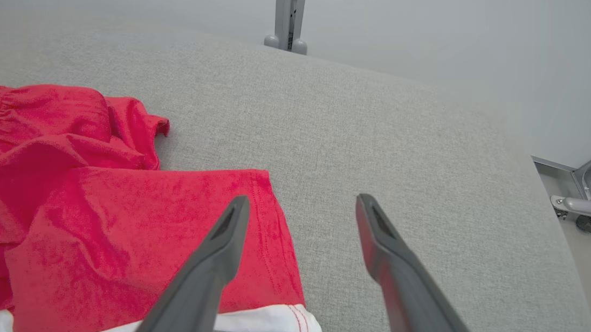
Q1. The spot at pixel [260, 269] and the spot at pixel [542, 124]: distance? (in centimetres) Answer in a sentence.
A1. My estimate is 90.7 cm.

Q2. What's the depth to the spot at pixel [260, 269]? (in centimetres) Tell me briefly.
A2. About 20.7 cm from the camera.

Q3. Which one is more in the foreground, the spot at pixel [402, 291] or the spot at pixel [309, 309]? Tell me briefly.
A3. The spot at pixel [402, 291], I think.

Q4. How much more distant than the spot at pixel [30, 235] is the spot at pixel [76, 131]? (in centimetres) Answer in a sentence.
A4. My estimate is 3.4 cm.

